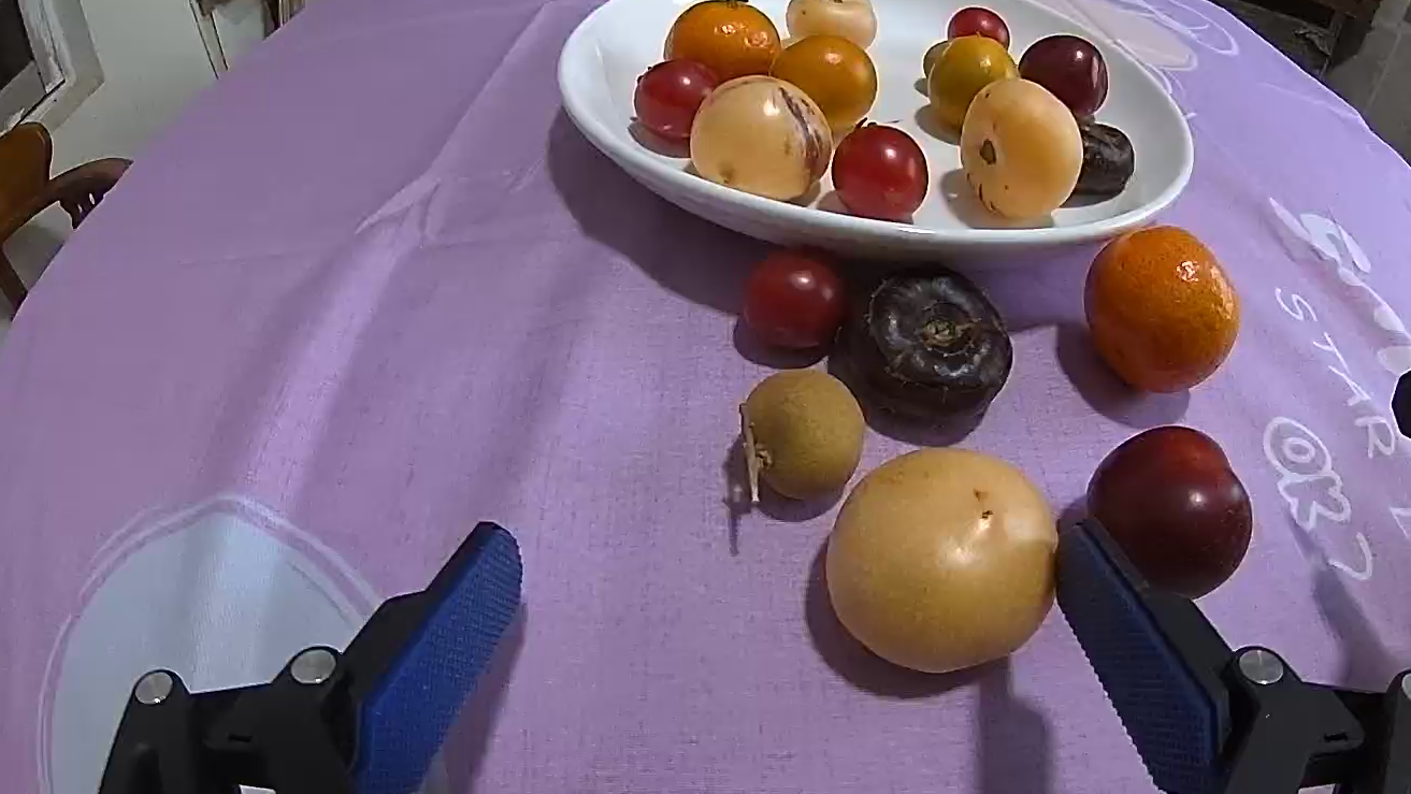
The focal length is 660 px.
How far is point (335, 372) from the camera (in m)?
0.167
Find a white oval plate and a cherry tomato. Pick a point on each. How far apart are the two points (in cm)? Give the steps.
White oval plate: at (614, 46), depth ≈ 25.7 cm
Cherry tomato: at (877, 162), depth ≈ 18.9 cm
Gap across the image ≈ 12.5 cm
Depth gap = 25.7 - 18.9 = 6.8 cm
Straight-line distance = √(gap across the image² + depth gap²) = √(12.5² + 6.8²) = 14.2 cm
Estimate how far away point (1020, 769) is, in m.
0.110
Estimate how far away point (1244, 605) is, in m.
0.133
